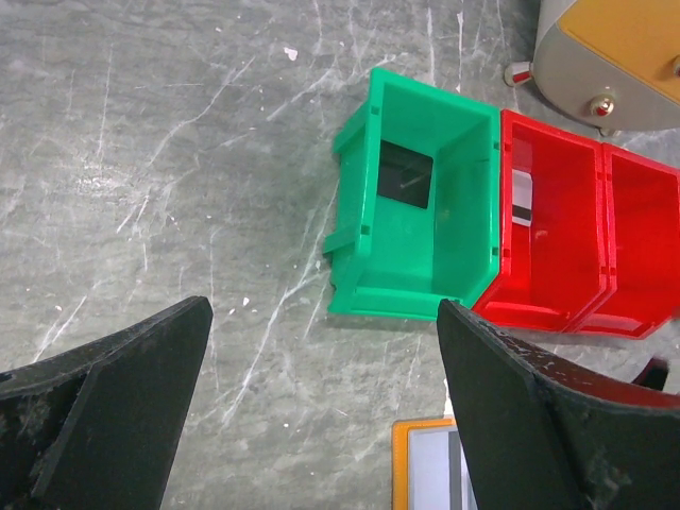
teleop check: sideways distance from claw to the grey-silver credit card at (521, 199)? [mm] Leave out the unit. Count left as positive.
-189

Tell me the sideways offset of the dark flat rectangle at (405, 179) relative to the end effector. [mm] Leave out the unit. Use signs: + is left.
-58

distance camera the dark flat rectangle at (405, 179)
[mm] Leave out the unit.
390

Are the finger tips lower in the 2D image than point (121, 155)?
yes

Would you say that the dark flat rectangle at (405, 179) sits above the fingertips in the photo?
yes

